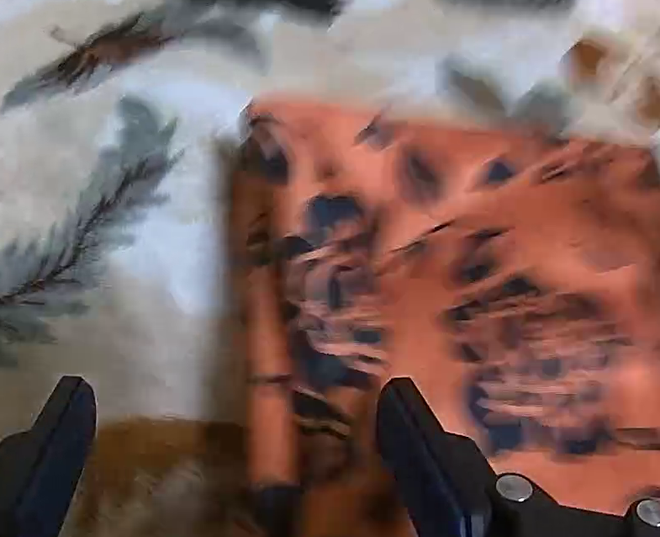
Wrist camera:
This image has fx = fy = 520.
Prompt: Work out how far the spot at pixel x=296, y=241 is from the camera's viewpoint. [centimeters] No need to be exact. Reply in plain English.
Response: 15 centimetres, roughly.

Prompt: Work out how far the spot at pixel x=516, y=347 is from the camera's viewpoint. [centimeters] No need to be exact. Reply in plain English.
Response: 16 centimetres, roughly.

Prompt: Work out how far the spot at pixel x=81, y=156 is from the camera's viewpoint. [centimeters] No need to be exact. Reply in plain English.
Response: 19 centimetres, roughly.

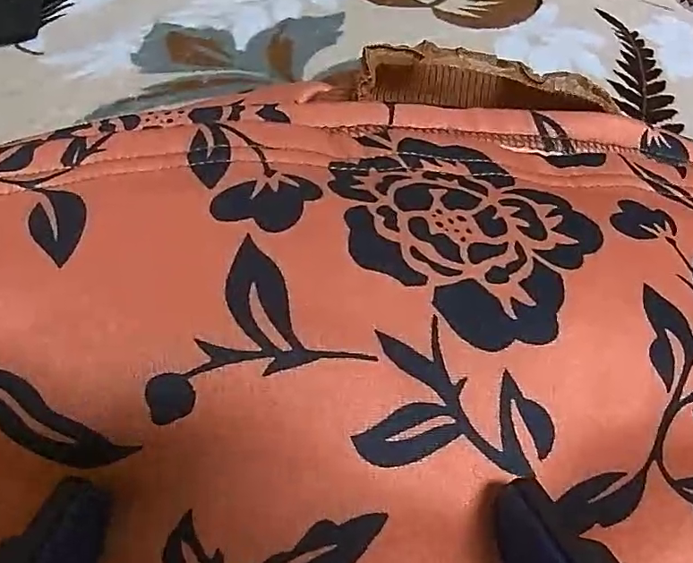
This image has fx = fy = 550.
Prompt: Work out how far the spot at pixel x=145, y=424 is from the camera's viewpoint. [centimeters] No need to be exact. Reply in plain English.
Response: 10 centimetres, roughly.

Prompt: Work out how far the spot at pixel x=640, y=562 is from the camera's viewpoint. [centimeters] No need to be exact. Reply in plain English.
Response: 9 centimetres, roughly.

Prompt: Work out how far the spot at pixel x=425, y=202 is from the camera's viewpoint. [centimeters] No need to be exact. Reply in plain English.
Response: 15 centimetres, roughly.

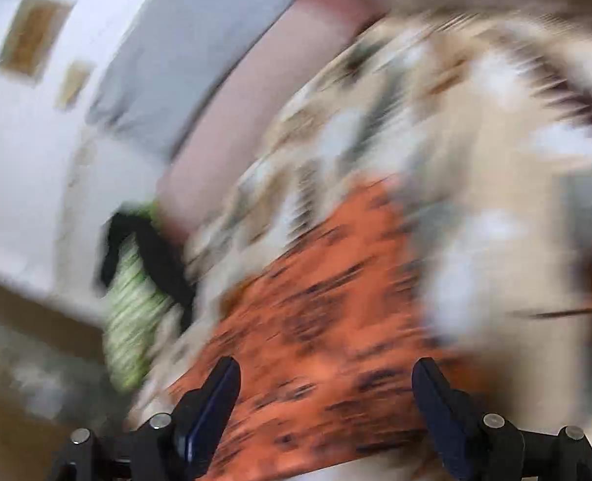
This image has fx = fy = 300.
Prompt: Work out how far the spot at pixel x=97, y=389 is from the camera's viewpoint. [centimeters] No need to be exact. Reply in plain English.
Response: 108 centimetres, roughly.

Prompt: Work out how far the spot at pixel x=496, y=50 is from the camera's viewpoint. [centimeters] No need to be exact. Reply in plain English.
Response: 22 centimetres, roughly.

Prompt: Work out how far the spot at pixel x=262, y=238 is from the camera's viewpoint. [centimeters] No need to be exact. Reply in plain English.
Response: 54 centimetres, roughly.

